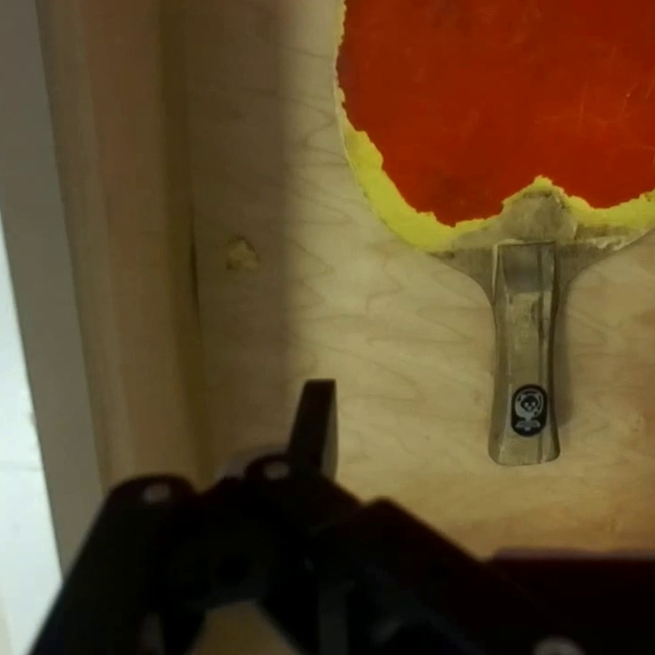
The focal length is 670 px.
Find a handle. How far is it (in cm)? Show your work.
Location: (525, 356)
Edge pixels: (495, 352), (554, 352)
Size in the image = 554 - 495 = 59 px
Actual size: about 2.5 cm
Depth = focal length * actual size / size in the image = 670 * 2.5 / 59 = 28.4 cm
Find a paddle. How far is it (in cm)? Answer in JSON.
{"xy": [527, 218], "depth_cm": 26.8}
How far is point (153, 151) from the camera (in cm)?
22.8
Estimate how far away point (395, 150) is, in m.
0.254
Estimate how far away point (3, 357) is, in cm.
16.4
